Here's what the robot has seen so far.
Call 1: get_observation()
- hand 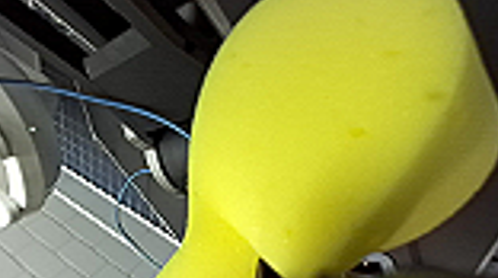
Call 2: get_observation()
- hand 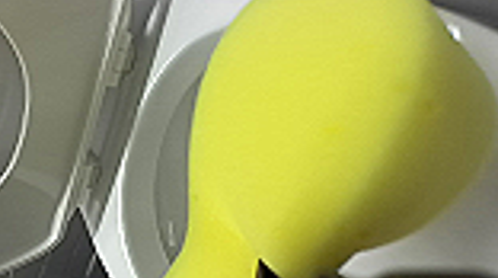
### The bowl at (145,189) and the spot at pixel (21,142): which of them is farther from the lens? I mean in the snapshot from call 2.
the bowl at (145,189)

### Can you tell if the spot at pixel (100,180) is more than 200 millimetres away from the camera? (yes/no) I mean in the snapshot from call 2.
yes

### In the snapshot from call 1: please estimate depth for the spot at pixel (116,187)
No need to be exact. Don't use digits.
one thousand twenty-eight millimetres

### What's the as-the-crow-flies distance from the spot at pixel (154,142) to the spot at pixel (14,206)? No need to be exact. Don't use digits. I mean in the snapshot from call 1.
three hundred ninety-four millimetres

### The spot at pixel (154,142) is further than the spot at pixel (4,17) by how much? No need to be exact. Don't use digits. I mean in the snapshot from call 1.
one hundred nine millimetres

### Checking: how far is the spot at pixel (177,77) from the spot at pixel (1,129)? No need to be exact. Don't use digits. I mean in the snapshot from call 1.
four hundred nineteen millimetres

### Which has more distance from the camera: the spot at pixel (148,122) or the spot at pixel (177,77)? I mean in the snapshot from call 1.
the spot at pixel (148,122)

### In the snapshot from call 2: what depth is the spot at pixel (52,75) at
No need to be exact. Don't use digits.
two hundred thirty-four millimetres

